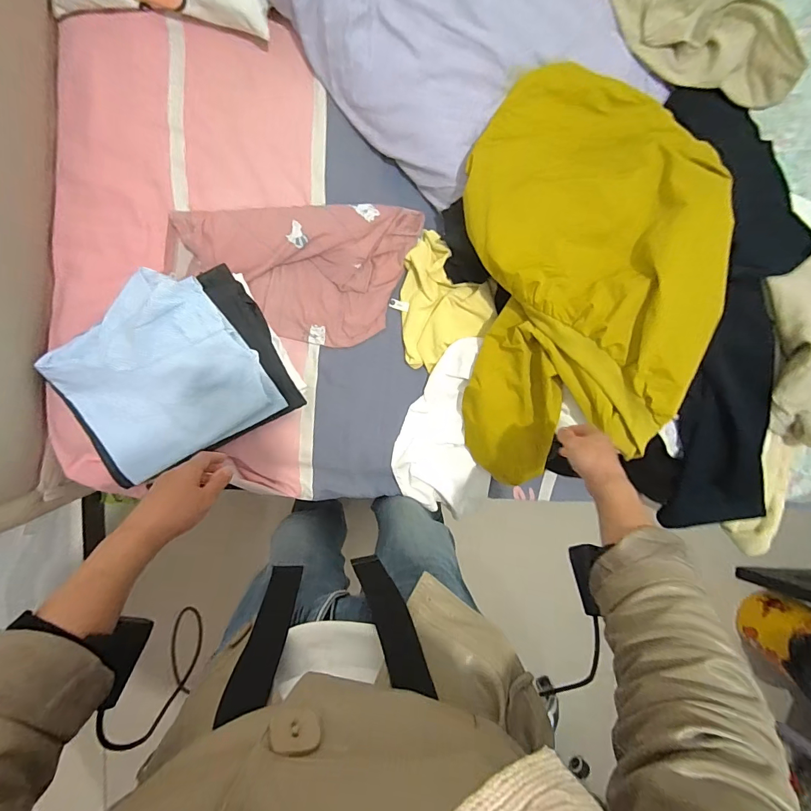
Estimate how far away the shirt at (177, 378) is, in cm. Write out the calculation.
Edges: (134, 272), (246, 431)
Actual size: about 31.0 cm
Size in the image = sqrt((246 - 134)^2 + (431 - 272)^2) = 194 px
Focal length: about 410 px
Distance = focal length * actual size / size in the image = 410 * 31.0 / 194 = 65.5 cm
